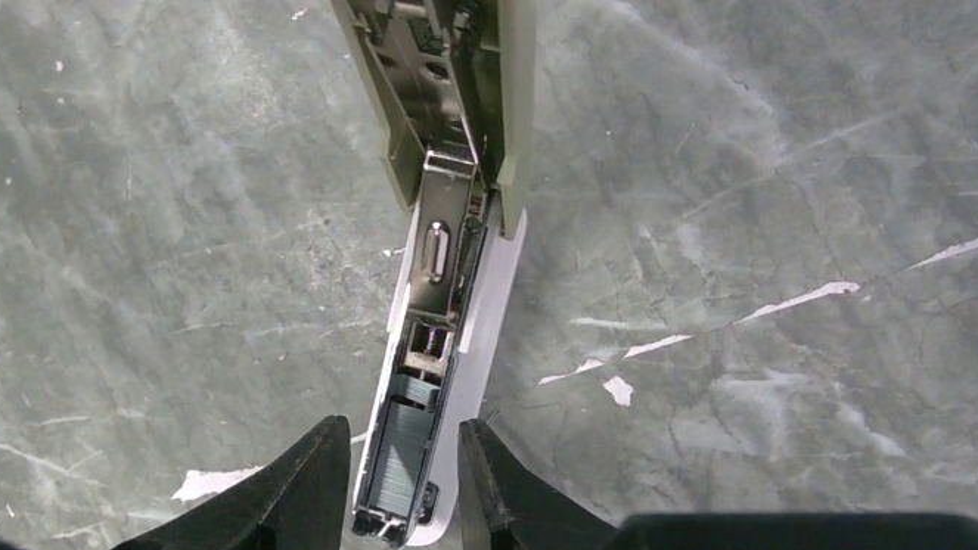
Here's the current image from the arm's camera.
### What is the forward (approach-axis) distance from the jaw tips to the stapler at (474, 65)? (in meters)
0.028 meters.

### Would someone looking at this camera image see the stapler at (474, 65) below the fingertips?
No.

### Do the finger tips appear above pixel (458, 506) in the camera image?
Yes.

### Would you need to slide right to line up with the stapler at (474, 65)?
Yes.

